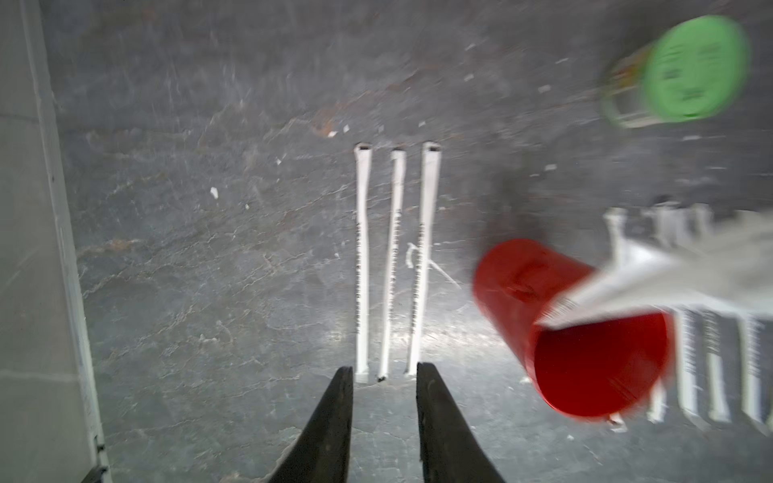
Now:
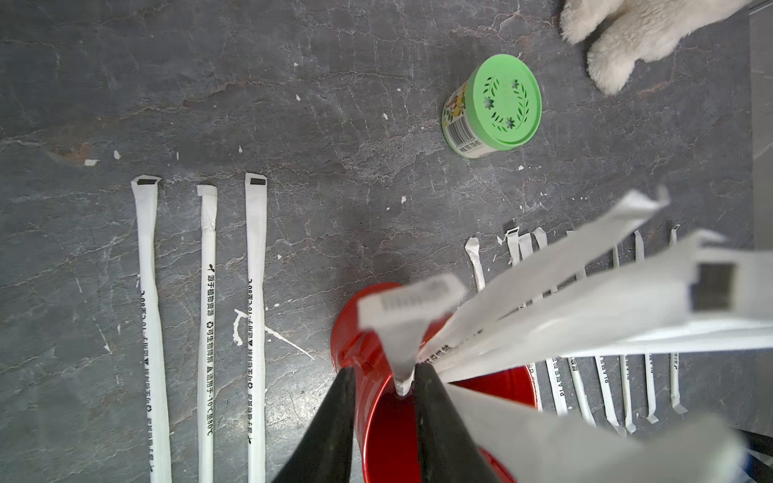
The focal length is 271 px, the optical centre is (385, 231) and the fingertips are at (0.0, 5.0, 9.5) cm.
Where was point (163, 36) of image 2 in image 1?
[377, 35]
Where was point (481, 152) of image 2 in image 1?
[647, 122]
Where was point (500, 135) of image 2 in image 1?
[679, 106]
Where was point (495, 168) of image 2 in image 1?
[659, 138]
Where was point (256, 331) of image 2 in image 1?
[424, 260]
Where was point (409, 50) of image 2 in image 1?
[579, 17]
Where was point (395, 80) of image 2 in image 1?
[560, 50]
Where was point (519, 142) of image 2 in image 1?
[702, 114]
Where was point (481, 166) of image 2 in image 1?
[642, 136]
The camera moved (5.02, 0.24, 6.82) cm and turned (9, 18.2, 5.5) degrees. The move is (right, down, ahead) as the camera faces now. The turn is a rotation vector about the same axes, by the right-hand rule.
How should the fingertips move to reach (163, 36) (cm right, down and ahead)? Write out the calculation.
Match in image 1: (377, 35)
Lens distortion: small
With the camera's turn undone = (377, 35) rotated by (-9, -18.2, -5.5) degrees = (275, 89)
Shift in x = 275 - 163 = 112 px
Pixels from centre = 275 - 385 = -110 px
Depth = (focal length * move right - pixels from centre * move ahead) / shift = (271 * 5.02 - (-110) * 6.82) / 112 = (1360.42 - (-750.2)) / 112 = 2110.62 / 112 = 18.8 cm
Right of the camera: about -15.5 cm
Down from the camera: about -12.7 cm
From the fingertips = (right, down, depth) - fingertips = (-15.5, -12.7, 18.8) - (0.0, 5.0, 9.5) = (-15.5, -17.7, 9.3) cm
Between the fingers? no
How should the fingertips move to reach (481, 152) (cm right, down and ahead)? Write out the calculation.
Match in image 1: (647, 122)
Lens distortion: small, but non-square pixels can throw off triangulation
Depth: about 23.8 cm
Right of the camera: about 8.4 cm
Down from the camera: about -6.5 cm
From the fingertips = (right, down, depth) - fingertips = (8.4, -6.5, 23.8) - (0.0, 5.0, 9.5) = (8.4, -11.5, 14.3) cm
Between the fingers? no
